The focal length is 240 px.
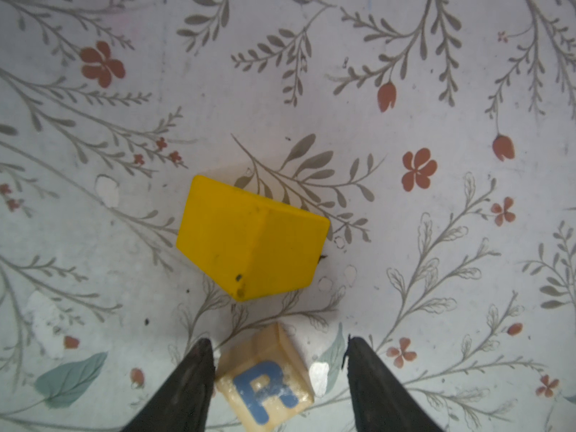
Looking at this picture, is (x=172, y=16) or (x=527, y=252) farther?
(x=527, y=252)

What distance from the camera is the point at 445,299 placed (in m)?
0.115

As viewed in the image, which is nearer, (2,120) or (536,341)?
(2,120)

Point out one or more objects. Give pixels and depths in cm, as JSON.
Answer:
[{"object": "tan cube", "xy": [264, 386], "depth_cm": 9.5}]

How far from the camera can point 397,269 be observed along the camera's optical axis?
110 millimetres

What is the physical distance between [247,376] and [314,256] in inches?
1.96

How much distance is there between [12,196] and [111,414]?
94 mm

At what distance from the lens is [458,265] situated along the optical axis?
113mm

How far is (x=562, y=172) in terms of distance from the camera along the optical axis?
0.111 metres

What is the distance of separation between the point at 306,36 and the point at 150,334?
129mm

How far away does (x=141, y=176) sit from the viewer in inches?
3.65

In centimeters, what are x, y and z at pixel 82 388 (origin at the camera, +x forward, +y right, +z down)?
(10.3, -8.8, 6.9)

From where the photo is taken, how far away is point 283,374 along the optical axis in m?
0.095

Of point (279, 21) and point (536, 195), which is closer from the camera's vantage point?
point (279, 21)

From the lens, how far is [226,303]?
0.104m

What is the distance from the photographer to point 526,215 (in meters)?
0.113

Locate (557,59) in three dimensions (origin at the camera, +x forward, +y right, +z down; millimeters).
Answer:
(103, 113, -61)

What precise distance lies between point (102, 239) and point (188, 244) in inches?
1.39
